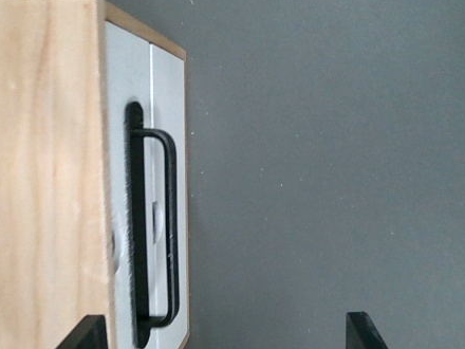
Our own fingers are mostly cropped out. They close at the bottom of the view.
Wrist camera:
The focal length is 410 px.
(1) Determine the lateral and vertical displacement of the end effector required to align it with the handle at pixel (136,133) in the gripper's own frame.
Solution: Approximately 3.2 inches left and 3.5 inches up.
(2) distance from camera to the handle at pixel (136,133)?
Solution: I'd say 12.5 inches.
